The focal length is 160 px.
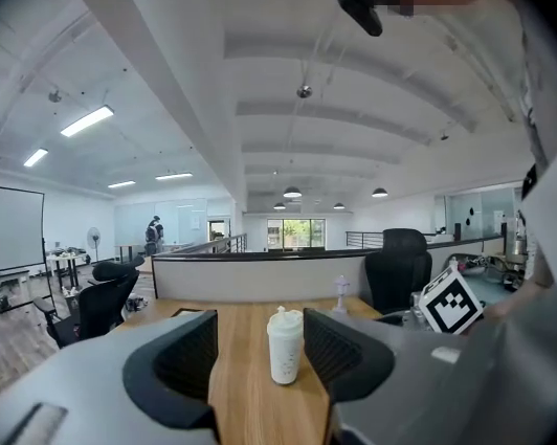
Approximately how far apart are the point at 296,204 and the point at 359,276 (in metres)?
6.033

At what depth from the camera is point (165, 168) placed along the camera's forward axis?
15.303ft

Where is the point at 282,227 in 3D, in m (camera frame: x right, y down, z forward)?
(0.156, 0.218, 6.650)

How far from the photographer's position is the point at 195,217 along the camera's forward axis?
4.997 meters

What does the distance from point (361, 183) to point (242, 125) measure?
18.822 feet

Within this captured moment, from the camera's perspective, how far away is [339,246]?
680.3 cm

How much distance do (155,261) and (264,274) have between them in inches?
26.95

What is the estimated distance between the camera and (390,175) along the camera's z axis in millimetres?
5510

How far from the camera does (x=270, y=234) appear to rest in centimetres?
657.6

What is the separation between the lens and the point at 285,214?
6748 millimetres

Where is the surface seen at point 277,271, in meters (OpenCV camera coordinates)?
(-0.001, 0.279, 0.864)

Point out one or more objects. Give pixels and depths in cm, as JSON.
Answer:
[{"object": "bottle", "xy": [285, 346], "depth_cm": 29.1}]

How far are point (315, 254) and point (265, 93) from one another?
3.404 metres

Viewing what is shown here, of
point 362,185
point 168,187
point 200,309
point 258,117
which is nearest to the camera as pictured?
point 200,309

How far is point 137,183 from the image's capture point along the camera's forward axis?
4.517 metres

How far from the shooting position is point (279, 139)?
4.453 meters

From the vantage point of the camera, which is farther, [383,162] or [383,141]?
[383,162]
